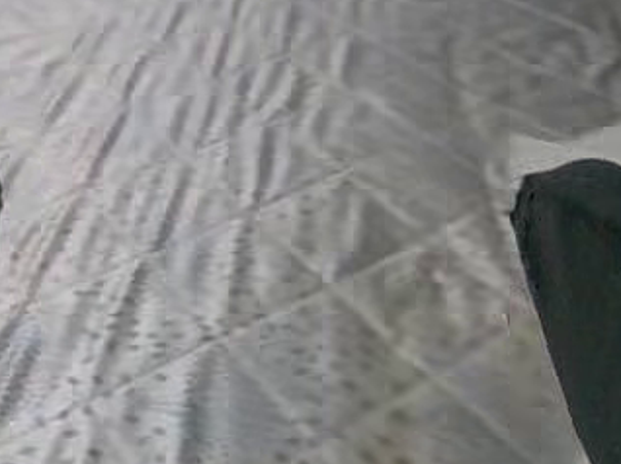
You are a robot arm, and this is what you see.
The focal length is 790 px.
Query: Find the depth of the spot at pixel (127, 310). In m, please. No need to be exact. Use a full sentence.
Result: From the viewpoint of this photo, the spot at pixel (127, 310) is 0.57 m away.
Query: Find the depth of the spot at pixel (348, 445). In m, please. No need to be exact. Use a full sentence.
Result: From the viewpoint of this photo, the spot at pixel (348, 445) is 0.51 m away.
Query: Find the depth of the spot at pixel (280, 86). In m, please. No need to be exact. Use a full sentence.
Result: From the viewpoint of this photo, the spot at pixel (280, 86) is 0.80 m away.
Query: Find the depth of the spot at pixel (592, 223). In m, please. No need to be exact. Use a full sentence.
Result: From the viewpoint of this photo, the spot at pixel (592, 223) is 0.09 m away.
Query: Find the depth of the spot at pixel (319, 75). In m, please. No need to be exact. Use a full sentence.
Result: From the viewpoint of this photo, the spot at pixel (319, 75) is 0.82 m away.
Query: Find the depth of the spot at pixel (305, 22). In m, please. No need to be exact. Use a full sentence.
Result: From the viewpoint of this photo, the spot at pixel (305, 22) is 0.90 m away.
